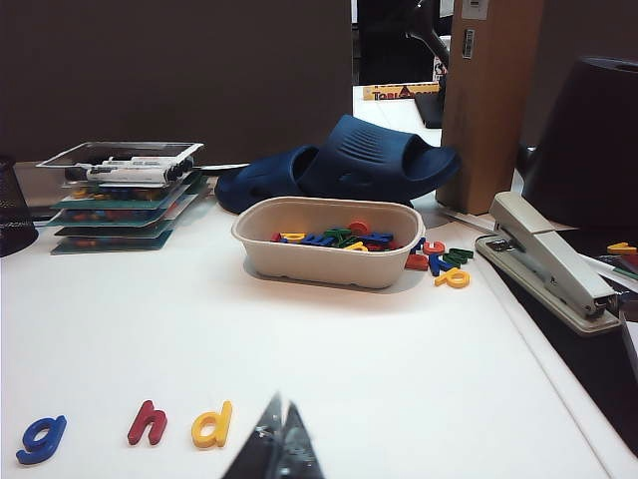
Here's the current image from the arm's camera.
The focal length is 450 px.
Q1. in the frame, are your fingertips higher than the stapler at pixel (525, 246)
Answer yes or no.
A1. no

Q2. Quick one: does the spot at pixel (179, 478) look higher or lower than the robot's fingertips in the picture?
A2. lower

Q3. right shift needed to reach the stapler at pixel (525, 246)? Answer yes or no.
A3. yes

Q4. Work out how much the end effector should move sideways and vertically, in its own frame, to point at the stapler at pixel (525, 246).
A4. 18.9 centimeters right; 14.6 centimeters down

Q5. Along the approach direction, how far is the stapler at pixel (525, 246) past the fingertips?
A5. 29.8 centimeters

